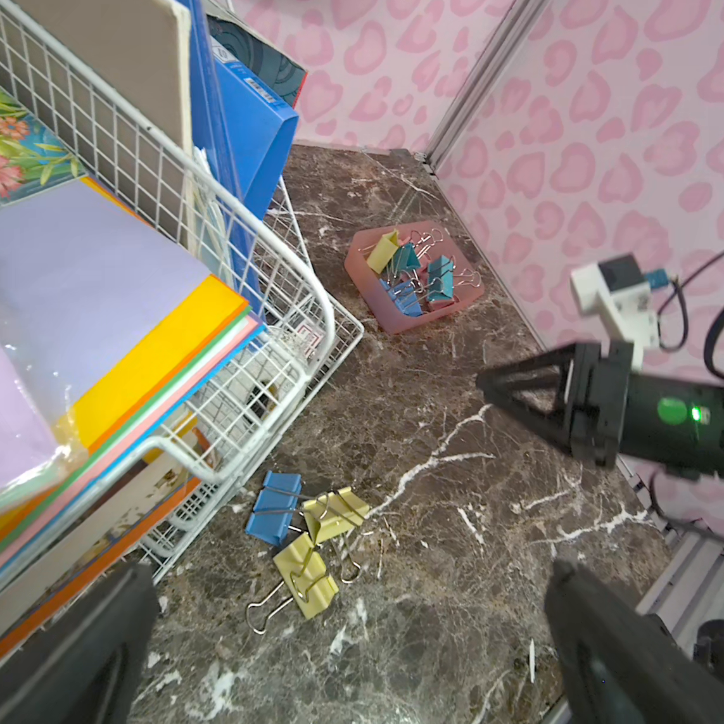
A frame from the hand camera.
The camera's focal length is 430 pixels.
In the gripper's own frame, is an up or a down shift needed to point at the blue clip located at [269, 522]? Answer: Down.
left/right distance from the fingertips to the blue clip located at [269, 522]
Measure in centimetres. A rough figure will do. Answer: Left by 6 centimetres.
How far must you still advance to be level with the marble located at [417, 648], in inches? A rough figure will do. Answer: 6 inches.
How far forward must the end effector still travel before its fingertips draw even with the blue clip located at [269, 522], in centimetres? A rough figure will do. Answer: 18 centimetres.
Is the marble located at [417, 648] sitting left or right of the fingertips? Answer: Right.
